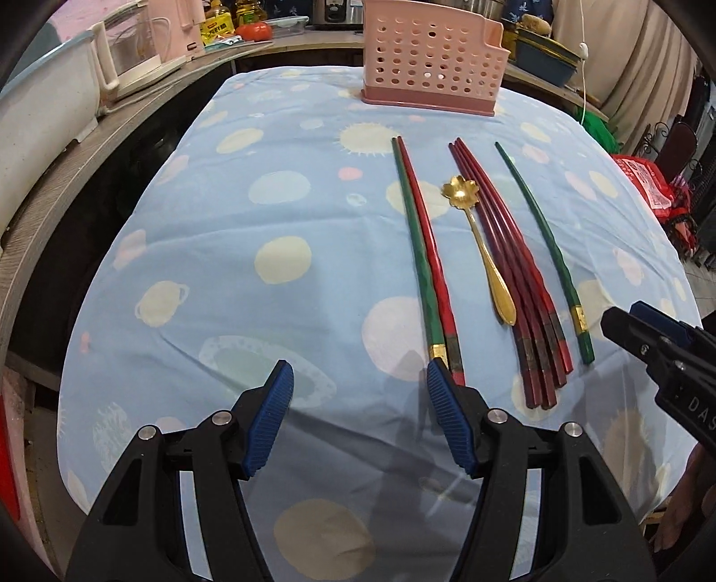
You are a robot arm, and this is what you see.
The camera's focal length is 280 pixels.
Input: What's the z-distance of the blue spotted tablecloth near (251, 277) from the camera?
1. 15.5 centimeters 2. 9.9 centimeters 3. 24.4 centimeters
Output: 1. 15.5 centimeters
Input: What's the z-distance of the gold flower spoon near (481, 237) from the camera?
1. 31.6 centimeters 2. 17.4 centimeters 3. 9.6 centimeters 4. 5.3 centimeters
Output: 2. 17.4 centimeters
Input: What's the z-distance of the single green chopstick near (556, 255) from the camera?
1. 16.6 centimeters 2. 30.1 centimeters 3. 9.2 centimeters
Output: 1. 16.6 centimeters
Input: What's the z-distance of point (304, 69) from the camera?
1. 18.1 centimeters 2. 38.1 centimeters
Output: 2. 38.1 centimeters
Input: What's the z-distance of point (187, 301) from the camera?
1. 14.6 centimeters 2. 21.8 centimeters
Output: 1. 14.6 centimeters
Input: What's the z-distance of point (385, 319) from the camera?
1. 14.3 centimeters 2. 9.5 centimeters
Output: 1. 14.3 centimeters
